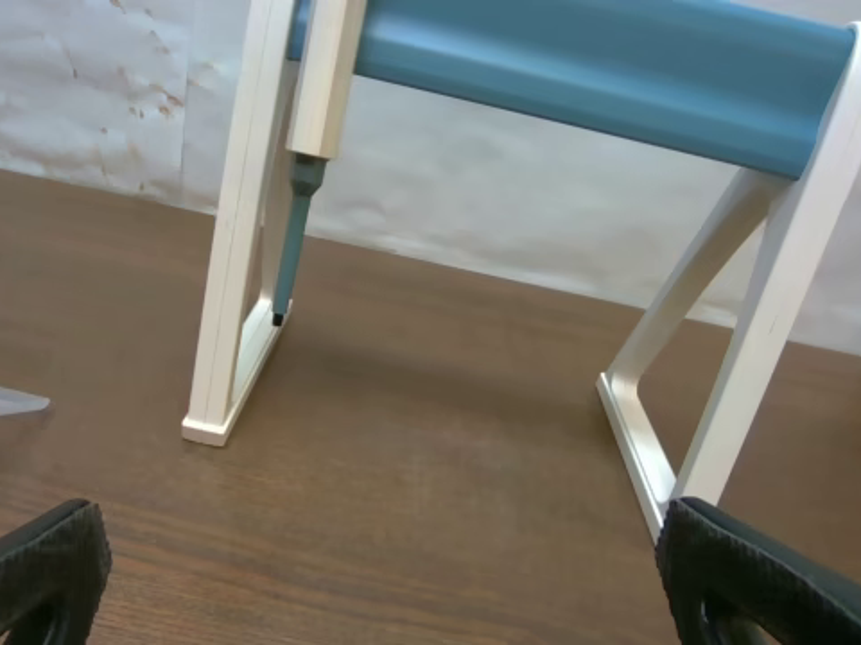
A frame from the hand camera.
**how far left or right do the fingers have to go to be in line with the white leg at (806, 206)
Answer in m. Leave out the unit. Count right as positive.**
0.208

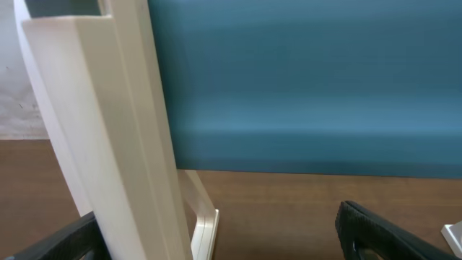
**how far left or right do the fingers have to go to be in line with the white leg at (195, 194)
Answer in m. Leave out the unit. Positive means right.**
-0.040

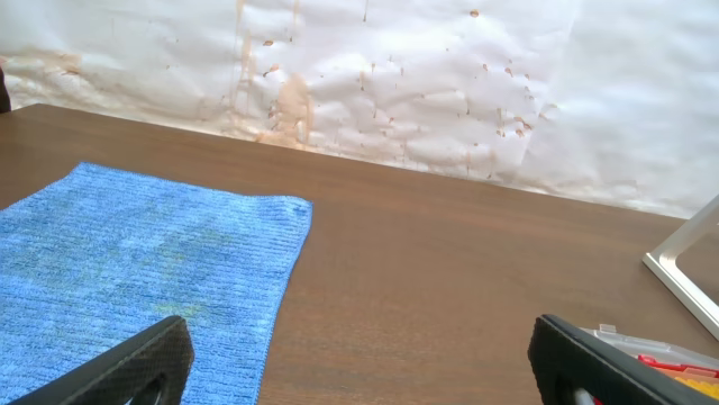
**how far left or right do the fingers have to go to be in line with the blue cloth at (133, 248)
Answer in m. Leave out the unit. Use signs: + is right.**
-0.224

